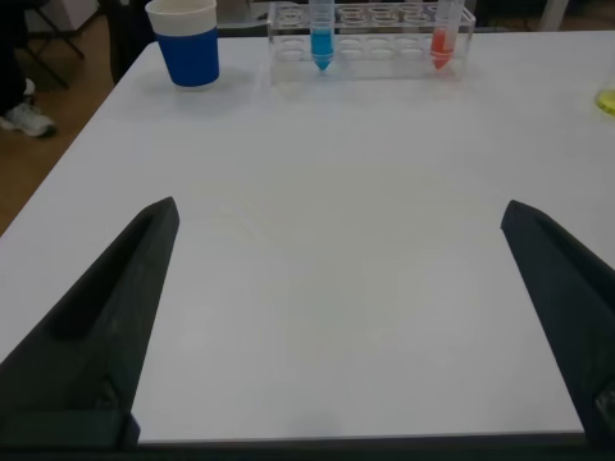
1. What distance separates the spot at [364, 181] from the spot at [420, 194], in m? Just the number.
0.050
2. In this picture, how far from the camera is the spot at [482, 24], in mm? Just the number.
2796
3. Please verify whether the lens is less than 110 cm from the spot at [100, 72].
No
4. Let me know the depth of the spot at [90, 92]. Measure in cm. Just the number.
213.2
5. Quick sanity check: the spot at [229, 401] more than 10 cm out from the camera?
Yes
